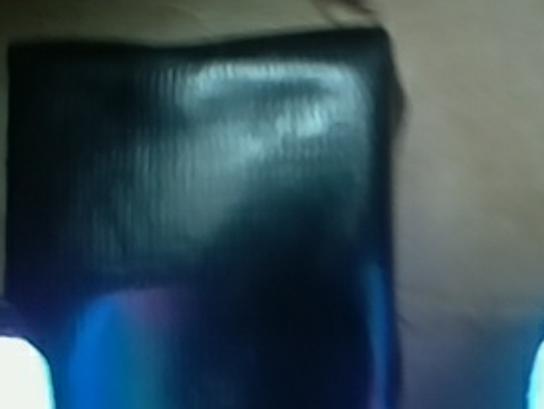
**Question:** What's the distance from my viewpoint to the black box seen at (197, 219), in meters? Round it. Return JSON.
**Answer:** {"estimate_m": 0.07}

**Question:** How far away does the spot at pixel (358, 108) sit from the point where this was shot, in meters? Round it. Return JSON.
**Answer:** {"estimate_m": 0.07}

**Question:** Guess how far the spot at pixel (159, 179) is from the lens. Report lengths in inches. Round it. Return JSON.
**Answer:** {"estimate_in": 3}

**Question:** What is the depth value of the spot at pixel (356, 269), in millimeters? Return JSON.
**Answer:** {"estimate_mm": 71}

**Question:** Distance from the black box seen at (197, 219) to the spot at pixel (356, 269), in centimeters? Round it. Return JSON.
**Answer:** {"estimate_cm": 2}

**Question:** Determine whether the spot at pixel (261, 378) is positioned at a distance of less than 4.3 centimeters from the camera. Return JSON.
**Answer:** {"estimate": false}

